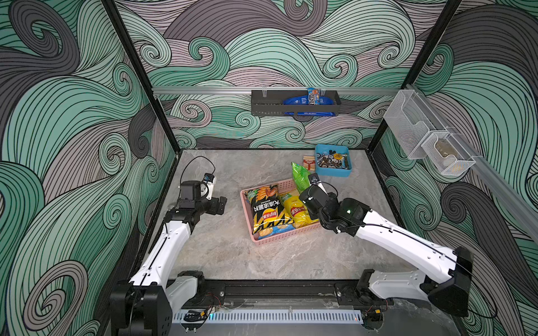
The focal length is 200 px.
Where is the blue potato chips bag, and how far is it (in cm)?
(278, 230), 86.5 cm
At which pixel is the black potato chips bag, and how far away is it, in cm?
(269, 211), 82.7 cm
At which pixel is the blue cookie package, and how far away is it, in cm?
(299, 100), 94.7 cm
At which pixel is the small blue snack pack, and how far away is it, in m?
(313, 94), 0.925 m
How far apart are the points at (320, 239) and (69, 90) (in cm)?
101.6
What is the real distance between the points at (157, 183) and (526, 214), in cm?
133.3
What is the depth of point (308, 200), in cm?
55.2
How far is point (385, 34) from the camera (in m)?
0.798
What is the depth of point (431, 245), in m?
0.430
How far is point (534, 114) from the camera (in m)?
0.515
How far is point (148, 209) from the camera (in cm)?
97.9
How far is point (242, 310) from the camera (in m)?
0.720
